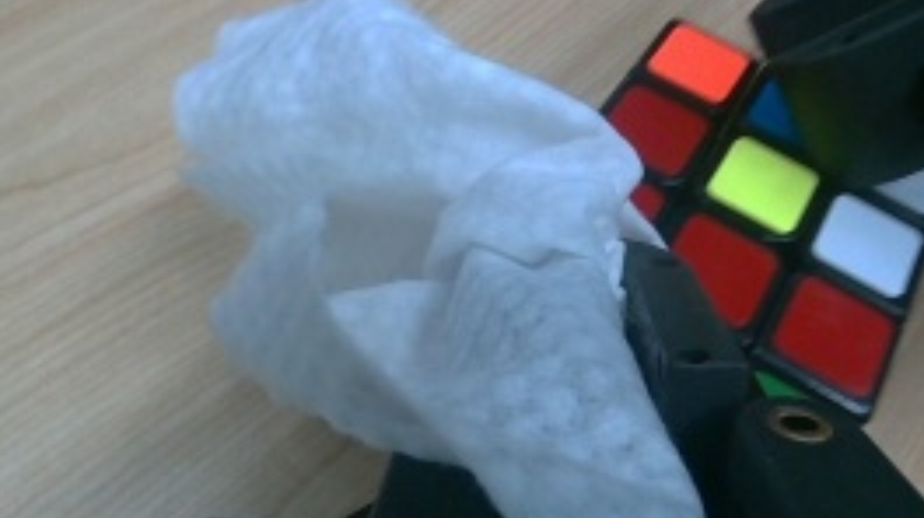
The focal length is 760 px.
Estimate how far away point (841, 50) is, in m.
0.104
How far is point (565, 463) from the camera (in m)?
0.062
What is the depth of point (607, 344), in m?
0.069
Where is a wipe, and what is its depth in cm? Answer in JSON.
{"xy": [456, 295], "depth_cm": 7.3}
